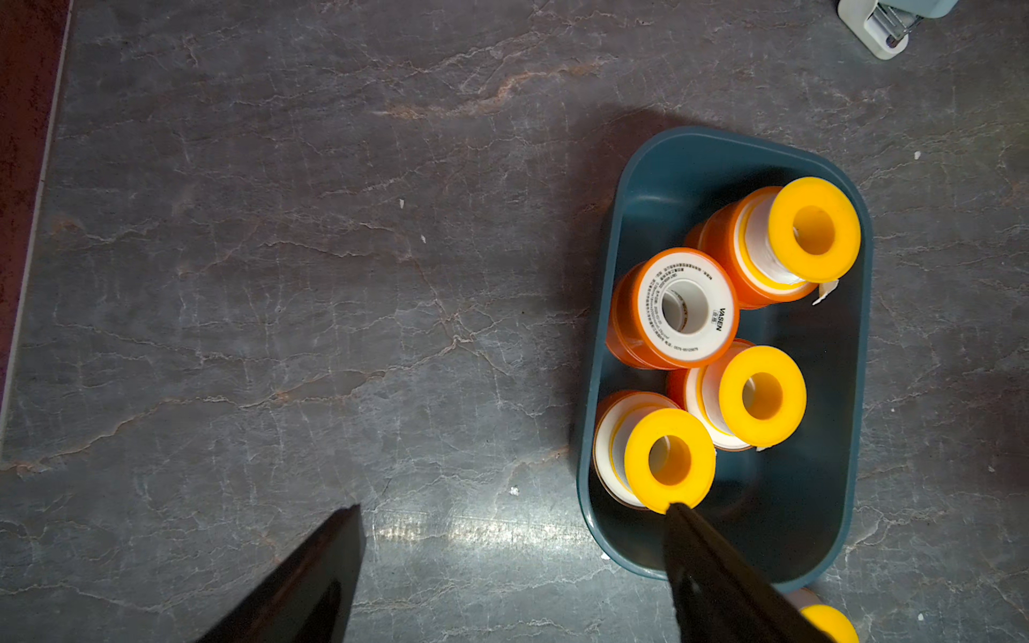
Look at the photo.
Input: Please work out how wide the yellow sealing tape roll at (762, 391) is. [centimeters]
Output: 5.7 cm
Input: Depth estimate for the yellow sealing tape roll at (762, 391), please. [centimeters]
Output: 23.4 cm
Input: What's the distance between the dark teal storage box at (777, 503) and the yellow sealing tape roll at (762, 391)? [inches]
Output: 3.0 in
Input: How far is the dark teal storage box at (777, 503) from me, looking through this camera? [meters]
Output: 0.246 m
